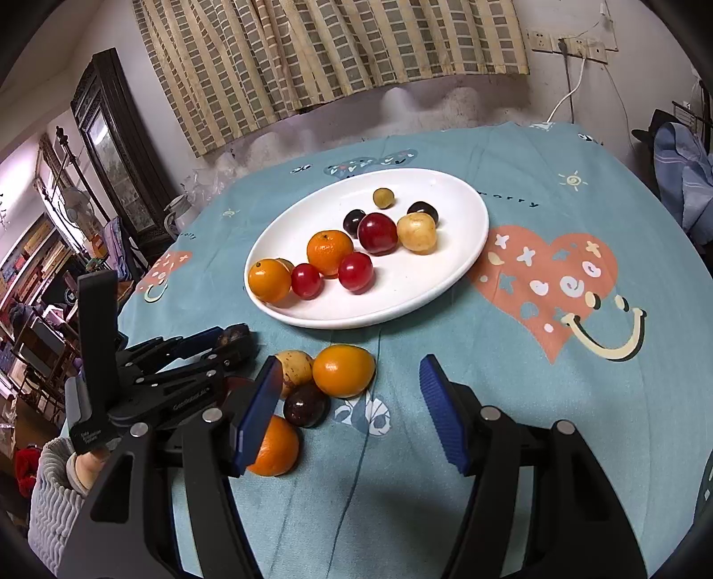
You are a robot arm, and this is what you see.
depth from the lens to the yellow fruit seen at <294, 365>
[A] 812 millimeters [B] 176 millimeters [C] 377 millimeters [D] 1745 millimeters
B

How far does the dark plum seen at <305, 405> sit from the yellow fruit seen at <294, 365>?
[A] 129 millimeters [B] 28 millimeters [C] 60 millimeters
B

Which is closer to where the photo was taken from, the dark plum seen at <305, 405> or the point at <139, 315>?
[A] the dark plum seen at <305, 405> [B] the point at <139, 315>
A

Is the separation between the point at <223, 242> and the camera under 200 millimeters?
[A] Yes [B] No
B

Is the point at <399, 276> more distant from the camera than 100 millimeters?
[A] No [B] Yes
B

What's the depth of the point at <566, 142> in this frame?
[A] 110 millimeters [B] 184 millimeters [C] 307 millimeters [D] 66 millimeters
C

